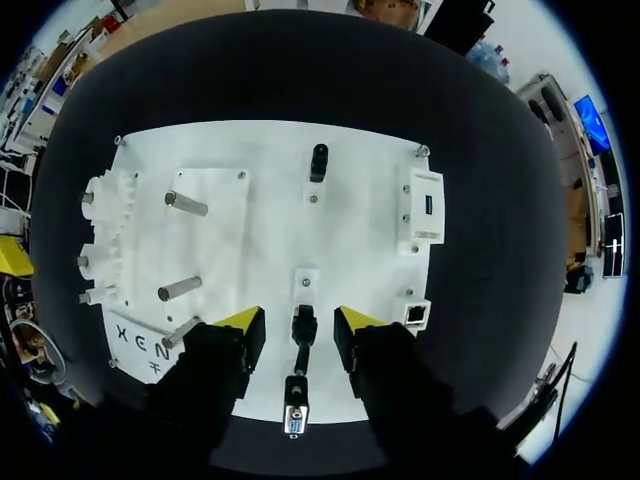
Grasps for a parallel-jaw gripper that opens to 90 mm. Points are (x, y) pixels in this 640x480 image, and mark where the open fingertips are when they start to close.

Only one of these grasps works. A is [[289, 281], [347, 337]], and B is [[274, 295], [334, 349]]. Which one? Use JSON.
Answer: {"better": "B", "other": "slips"}

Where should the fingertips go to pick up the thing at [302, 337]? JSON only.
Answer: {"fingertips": [[275, 330], [334, 324]]}

